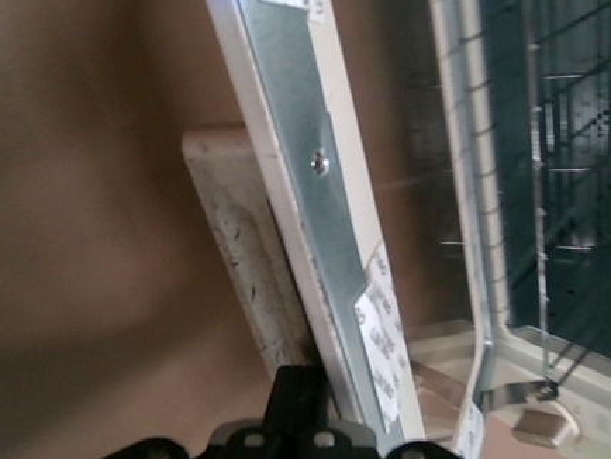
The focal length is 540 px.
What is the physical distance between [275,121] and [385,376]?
0.318 ft

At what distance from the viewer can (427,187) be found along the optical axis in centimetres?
30.9

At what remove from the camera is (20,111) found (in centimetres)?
17.2

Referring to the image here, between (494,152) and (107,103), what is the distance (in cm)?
17.7

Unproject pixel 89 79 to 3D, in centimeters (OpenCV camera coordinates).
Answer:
(-7.1, -5.0, 18.2)

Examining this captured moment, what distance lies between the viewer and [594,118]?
1.125ft

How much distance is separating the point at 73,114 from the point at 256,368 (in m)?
0.141

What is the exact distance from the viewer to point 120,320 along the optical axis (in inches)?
8.32

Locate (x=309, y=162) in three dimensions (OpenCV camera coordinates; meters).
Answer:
(0.001, -0.017, 0.134)

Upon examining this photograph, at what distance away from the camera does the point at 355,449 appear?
10.7 centimetres

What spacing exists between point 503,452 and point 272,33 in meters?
0.464

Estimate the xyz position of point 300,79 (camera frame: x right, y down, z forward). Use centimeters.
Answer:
(-0.1, -3.6, 12.9)

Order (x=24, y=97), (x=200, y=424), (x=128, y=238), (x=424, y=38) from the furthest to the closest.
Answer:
(x=424, y=38), (x=200, y=424), (x=128, y=238), (x=24, y=97)

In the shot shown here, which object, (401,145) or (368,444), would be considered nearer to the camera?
(368,444)

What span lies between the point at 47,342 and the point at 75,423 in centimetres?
3.6

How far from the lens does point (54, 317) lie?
0.195 metres

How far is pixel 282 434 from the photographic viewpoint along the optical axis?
0.116 metres

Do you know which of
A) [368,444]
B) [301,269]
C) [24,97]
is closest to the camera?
[368,444]

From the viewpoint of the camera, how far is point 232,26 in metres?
0.110

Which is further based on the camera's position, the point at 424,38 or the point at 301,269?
the point at 424,38

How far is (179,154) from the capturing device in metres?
0.209

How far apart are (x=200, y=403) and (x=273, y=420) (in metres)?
0.134

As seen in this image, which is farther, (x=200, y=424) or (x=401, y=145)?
(x=401, y=145)
